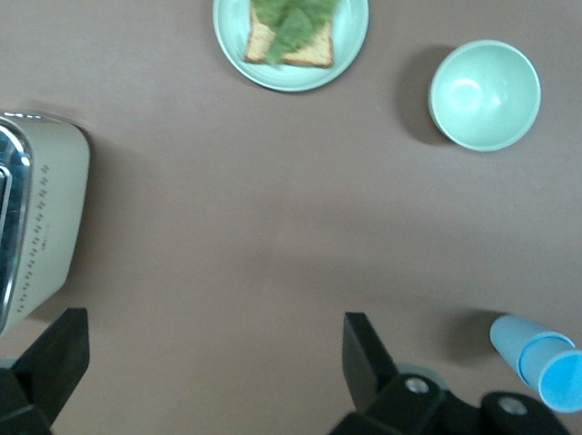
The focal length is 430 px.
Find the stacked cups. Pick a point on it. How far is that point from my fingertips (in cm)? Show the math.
Where the fingertips would meet: pixel (216, 335), depth: about 16.4 cm
Stacked cups: pixel (549, 363), depth: about 49.4 cm
Ahead = object depth - fingertip depth = 49.4 - 16.4 = 33.0 cm
Right of the fingertips: about 36.2 cm
Down from the fingertips: about 15.8 cm
Distance = sqrt(ahead^2 + right^2 + down^2) = sqrt(33.0^2 + 36.2^2 + 15.8^2) = 51.5 cm
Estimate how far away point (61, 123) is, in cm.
55.6
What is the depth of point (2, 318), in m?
0.45
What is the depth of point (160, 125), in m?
0.60
